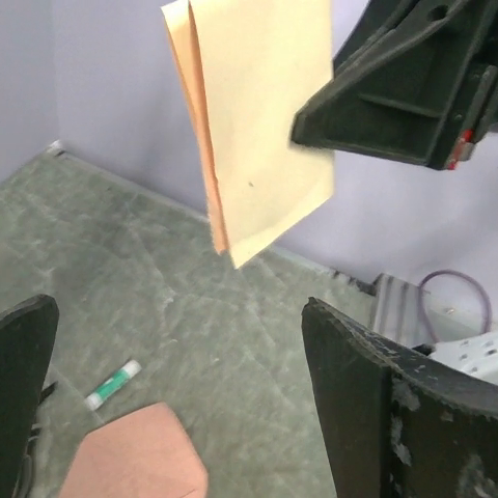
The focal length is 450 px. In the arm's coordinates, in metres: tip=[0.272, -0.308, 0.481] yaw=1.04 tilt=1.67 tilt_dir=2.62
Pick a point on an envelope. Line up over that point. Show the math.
Envelope: at (250, 46)
Spot straight below the gripper: below the picture
Error right in the picture: about 0.014 m
Error up in the picture: about 0.064 m
Picture right, in the arm's axes = (cos(yaw), sin(yaw)) = (cos(1.04), sin(1.04)) = (0.506, 0.862)
Picture up, in the arm's axes = (-sin(yaw), cos(yaw)) = (-0.862, 0.506)
Move = error right * picture right + error up * picture up = 0.014 * (0.506, 0.862) + 0.064 * (-0.862, 0.506) = (-0.048, 0.044) m
Target = tip + move = (0.272, -0.308) + (-0.048, 0.044) = (0.224, -0.264) m
Distance to move = sqrt((-0.048)^2 + 0.044^2) = 0.065 m
Lined up before moving (within 0.02 m)? 0.065 >= 0.02, so no
